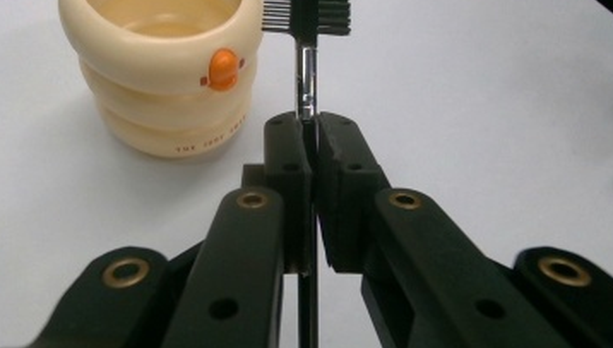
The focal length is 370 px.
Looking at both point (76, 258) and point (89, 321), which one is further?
point (76, 258)

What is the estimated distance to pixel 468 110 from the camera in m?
0.334

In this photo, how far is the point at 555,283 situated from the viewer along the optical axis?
0.062 meters

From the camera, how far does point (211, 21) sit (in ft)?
0.789

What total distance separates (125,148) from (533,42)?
0.412m

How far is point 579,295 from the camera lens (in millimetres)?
60

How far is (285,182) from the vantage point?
0.289ft

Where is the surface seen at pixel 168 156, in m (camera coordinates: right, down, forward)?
(-0.093, -0.011, 0.245)

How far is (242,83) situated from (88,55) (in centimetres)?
7.7

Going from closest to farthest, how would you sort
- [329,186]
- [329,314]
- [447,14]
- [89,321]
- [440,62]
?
[89,321], [329,186], [329,314], [440,62], [447,14]

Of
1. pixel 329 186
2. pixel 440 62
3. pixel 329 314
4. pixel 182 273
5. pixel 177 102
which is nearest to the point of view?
pixel 182 273

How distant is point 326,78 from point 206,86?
0.487 feet

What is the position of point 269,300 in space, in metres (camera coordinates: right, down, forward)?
(-0.006, 0.019, 0.055)

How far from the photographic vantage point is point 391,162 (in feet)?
0.944

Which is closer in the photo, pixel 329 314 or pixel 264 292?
pixel 264 292

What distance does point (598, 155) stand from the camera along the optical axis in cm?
35.2

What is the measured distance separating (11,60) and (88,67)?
0.117 m

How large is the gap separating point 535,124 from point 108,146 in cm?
35.7

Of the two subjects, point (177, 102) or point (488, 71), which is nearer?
point (177, 102)

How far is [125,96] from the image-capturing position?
0.612 feet

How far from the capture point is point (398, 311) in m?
0.076

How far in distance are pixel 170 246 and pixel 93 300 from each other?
0.568 ft

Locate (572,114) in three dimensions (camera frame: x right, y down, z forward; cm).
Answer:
(25.4, -5.7, 36.9)
